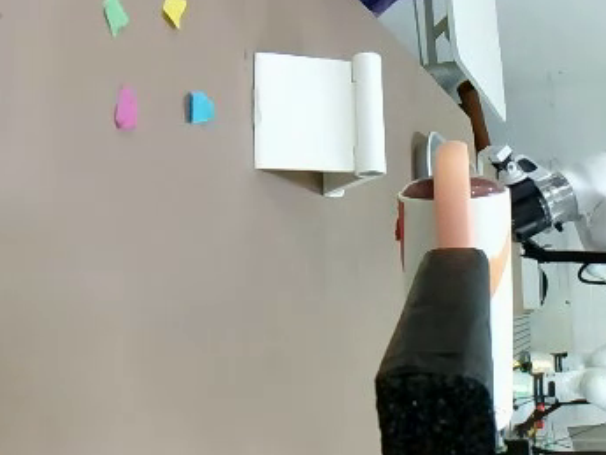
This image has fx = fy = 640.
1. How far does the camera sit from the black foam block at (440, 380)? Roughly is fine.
Somewhere near 0.09 meters.
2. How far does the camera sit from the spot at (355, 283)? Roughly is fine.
Somewhere near 0.69 meters.
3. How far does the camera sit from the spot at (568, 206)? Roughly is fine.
Somewhere near 0.89 meters.
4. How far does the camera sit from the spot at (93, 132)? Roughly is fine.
Somewhere near 0.37 meters.
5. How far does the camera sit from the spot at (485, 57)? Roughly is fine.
Somewhere near 1.61 meters.
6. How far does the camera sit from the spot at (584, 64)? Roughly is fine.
Somewhere near 3.78 meters.
